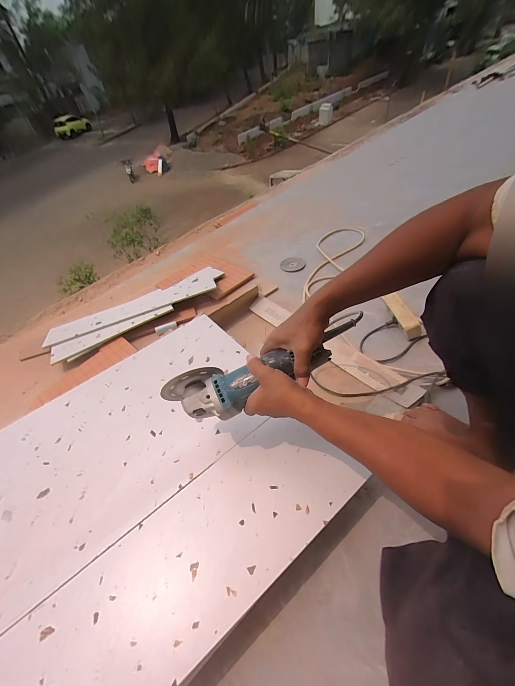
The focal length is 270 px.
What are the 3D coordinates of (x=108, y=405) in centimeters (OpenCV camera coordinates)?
(-33.4, 14.2, 63.0)

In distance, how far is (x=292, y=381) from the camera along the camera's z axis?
15.00 inches

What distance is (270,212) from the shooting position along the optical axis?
66.54 inches

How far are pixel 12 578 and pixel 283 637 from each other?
16.93 inches

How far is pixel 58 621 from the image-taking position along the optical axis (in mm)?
378

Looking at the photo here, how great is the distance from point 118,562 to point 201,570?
0.133 meters

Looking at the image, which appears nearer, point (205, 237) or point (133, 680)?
point (133, 680)

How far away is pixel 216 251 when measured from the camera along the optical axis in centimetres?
127.9

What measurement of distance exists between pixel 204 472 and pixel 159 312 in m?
0.597

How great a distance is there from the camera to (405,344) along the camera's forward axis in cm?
78.7

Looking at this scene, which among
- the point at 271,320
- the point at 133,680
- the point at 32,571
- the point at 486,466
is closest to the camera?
the point at 486,466

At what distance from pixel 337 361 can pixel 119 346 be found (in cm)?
65.6

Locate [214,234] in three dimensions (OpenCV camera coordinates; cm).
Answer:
(-21.4, -54.9, 146.0)

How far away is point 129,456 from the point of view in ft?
1.764

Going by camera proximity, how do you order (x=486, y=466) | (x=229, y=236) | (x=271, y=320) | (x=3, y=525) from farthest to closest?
(x=229, y=236)
(x=271, y=320)
(x=3, y=525)
(x=486, y=466)

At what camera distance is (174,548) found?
415 millimetres

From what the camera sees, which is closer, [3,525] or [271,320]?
[3,525]

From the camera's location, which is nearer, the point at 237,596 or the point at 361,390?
the point at 237,596

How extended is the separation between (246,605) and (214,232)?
4.877ft

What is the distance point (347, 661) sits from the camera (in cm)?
37.6

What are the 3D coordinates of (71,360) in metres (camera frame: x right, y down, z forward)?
(-0.558, 0.056, 0.859)

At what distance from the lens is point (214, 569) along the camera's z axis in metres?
0.392

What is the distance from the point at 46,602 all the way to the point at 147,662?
179 mm
